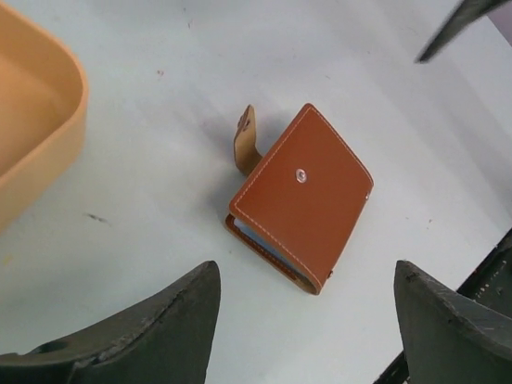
<question>Quick one: fingertip distance to the orange tray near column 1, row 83 (cm)? Answer in JSON.</question>
<answer>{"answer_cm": 19.9}</answer>
<question>How far must I translate sideways so my jaws align with the card holder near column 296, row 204 (cm)? Answer in JSON. Count right as positive.</question>
<answer>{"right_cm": -0.7}</answer>
